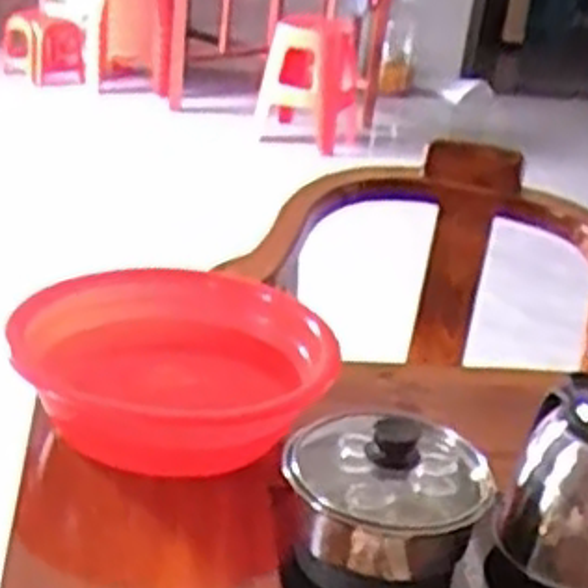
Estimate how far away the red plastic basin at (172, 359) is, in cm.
107.8
